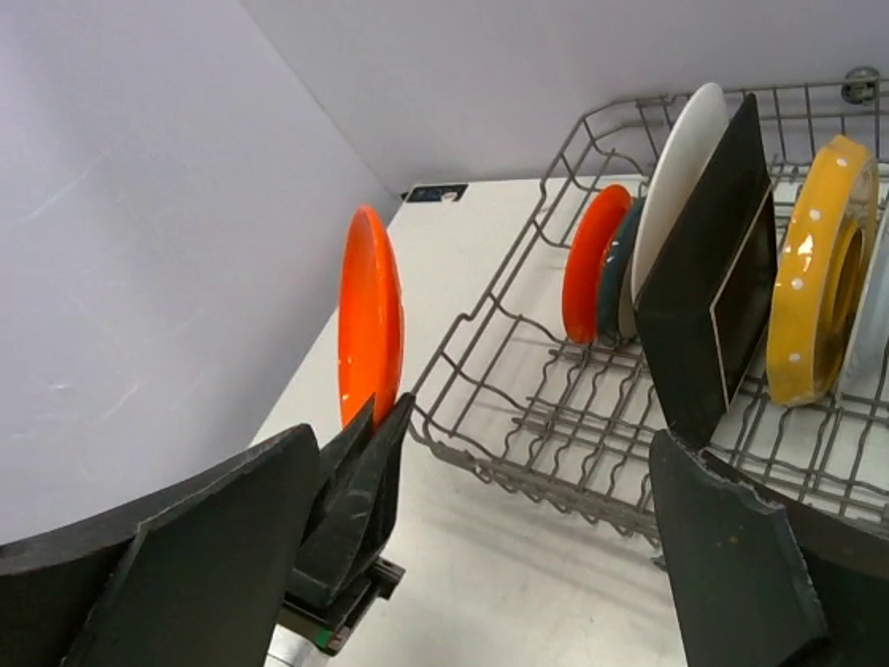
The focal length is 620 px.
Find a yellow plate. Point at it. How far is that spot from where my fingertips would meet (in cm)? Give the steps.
Where the fingertips would meet: at (482, 445), depth ~ 14.9 cm
Yellow plate: at (831, 232), depth ~ 37.0 cm
Ahead = object depth - fingertip depth = 37.0 - 14.9 = 22.1 cm
Right of the fingertips ~ 19.9 cm
Down from the fingertips ~ -10.2 cm
Distance = sqrt(ahead**2 + right**2 + down**2) = sqrt(22.1**2 + 19.9**2 + (-10.2)**2) = 31.4 cm
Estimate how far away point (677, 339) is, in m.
0.379
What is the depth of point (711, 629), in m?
0.106
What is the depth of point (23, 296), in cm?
63.3
